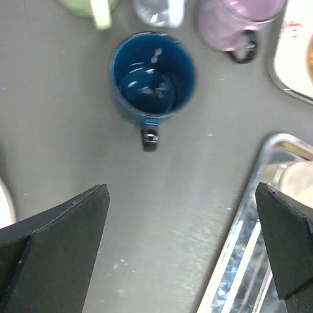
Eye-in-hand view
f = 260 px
The distance from the fingertips to the mauve mug near x=235, y=23 is 242 millimetres.
For the fingertips to be even with the blue mug near x=153, y=78, the arm must advance 216 millimetres.
The left-right offset of the blue mug near x=153, y=78 with respect to the end effector is 37 millimetres to the left.
